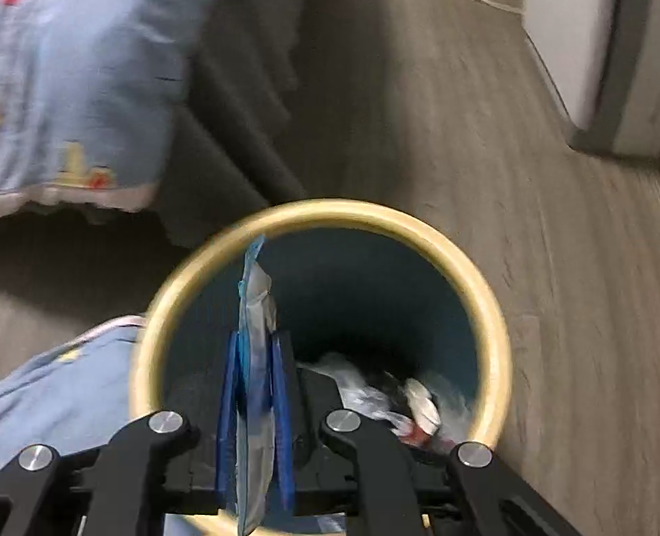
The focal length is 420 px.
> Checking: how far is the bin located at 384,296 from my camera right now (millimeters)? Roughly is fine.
Depth: 385 mm.
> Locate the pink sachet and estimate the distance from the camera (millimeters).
I can't answer that: there isn't a pink sachet in the photo.
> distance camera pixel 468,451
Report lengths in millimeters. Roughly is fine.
Maybe 74 mm.
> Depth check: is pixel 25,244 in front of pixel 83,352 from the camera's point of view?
no
